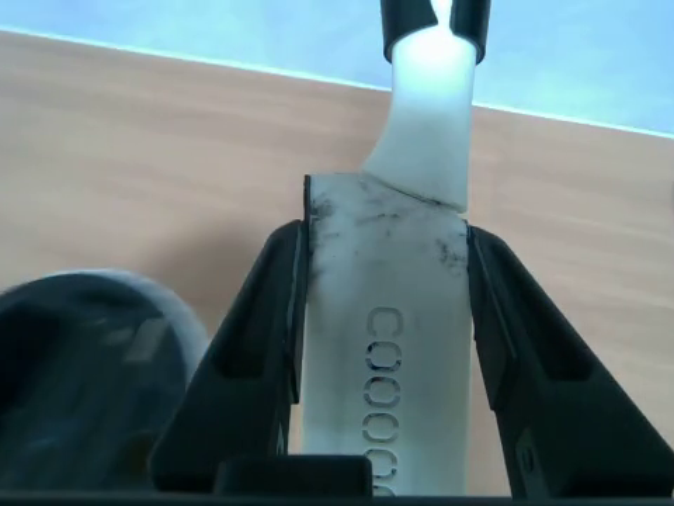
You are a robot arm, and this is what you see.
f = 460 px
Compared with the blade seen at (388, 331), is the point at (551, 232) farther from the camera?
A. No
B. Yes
B
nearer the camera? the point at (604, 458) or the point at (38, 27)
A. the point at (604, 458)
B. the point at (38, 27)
A
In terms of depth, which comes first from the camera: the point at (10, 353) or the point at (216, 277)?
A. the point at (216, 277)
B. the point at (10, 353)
B
